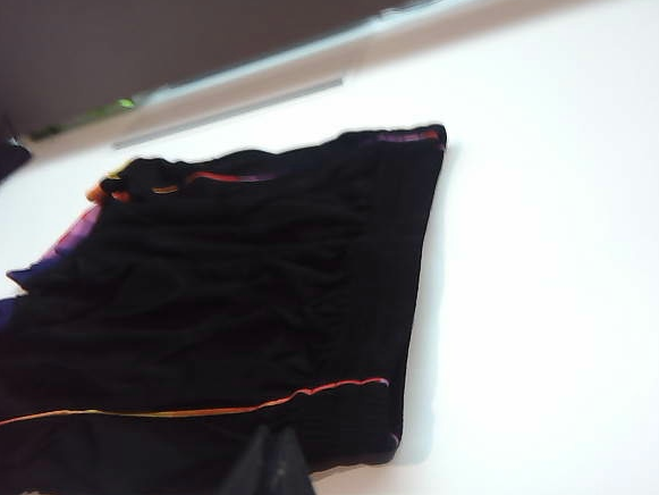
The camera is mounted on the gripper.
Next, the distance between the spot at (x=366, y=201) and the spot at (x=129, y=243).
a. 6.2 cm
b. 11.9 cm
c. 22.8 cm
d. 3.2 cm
c
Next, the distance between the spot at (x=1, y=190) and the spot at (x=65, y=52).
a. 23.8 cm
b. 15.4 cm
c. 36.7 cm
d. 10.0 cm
a
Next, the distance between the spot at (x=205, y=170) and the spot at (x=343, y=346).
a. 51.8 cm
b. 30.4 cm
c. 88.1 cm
b
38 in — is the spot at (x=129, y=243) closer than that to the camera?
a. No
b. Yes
b
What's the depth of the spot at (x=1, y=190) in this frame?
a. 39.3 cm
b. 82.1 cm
b
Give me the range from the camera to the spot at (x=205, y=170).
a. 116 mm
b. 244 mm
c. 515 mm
c
